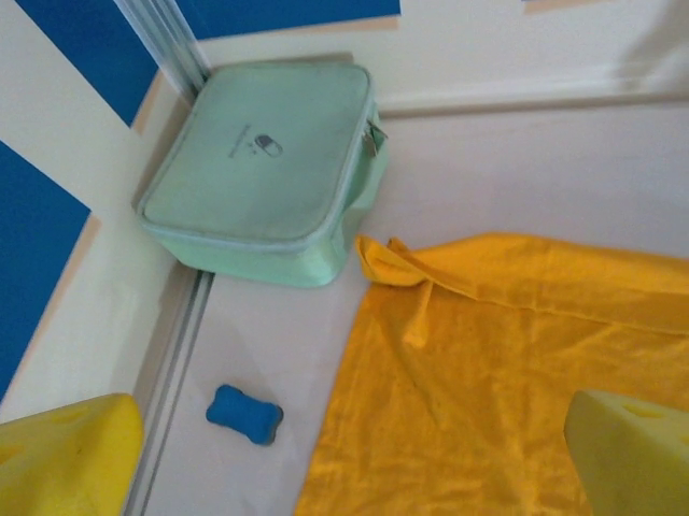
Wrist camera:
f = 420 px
Q: Could you work out the distance between the surface at (x=634, y=45) and the pale mint zip case at (x=264, y=173)? Round it.
A: 0.42 m
Q: What is the distance between the camera and the surface at (x=256, y=320)? Round it.
A: 0.46 m
Q: I'm wondering how far the surface at (x=112, y=243) is from the surface at (x=355, y=385). Round it.
A: 0.29 m
Q: How far does the pale mint zip case at (x=264, y=173) lie from the point of view of this shot? Round it.
A: 0.44 m
Q: distance camera the surface at (x=388, y=353)
Round it.
A: 0.41 m
Q: How much is the distance from the surface at (x=388, y=353) to the surface at (x=266, y=329)? Round it.
A: 0.13 m
